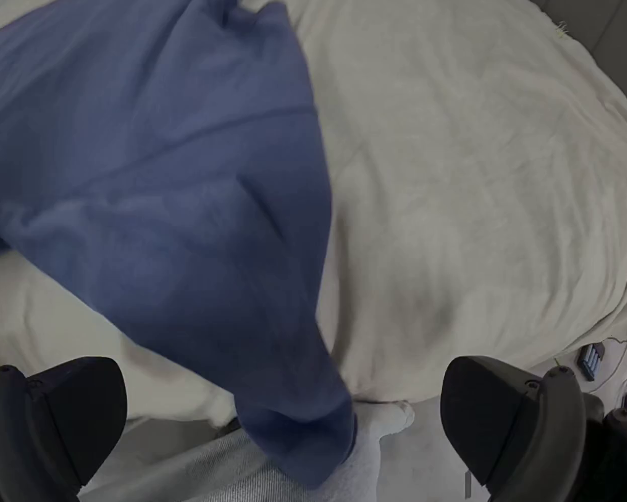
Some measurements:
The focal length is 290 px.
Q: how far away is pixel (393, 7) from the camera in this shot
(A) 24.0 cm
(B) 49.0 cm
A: A
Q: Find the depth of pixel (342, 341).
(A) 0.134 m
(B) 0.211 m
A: A
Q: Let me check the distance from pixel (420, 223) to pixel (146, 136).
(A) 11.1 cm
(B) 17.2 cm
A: B
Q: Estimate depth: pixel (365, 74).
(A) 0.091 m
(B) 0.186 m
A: B
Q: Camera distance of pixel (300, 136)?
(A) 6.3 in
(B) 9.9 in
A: A
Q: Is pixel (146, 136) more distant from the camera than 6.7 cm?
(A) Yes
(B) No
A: A
